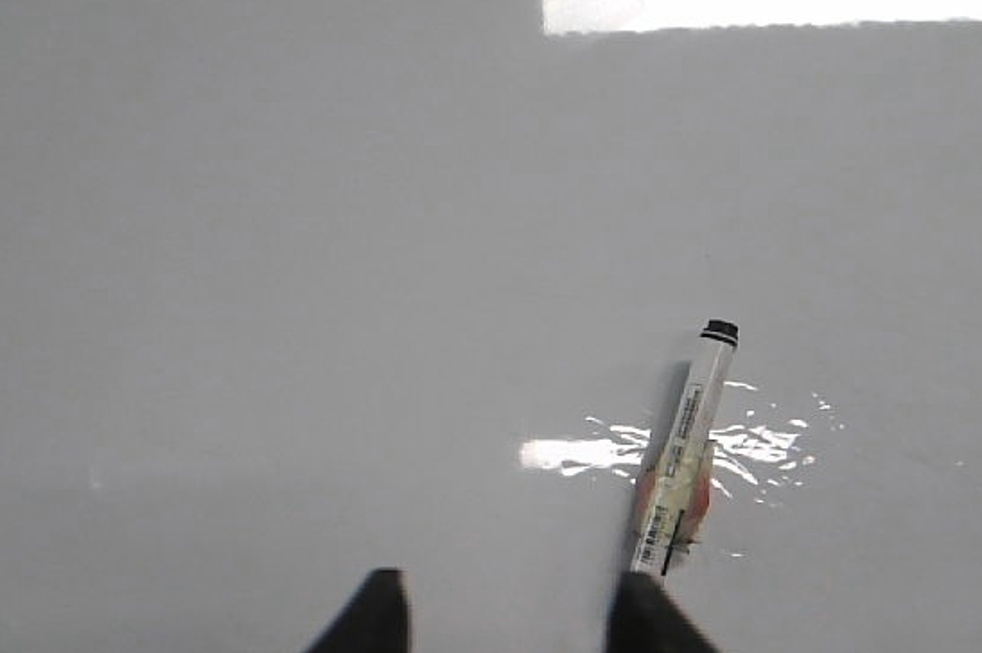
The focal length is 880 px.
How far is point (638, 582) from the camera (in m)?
0.108
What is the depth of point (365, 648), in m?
0.090
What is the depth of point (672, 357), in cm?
38.9
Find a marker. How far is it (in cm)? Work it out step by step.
Position in the image: (688, 445)
Edge pixels: (666, 442), (709, 456)
Apparent size = √((709 − 666)² + (456 − 442)²) = 45 px
True size ≈ 1.9 cm
Depth = focal length × true size ÷ apparent size = 880 × 1.9 ÷ 45 = 37.2 cm
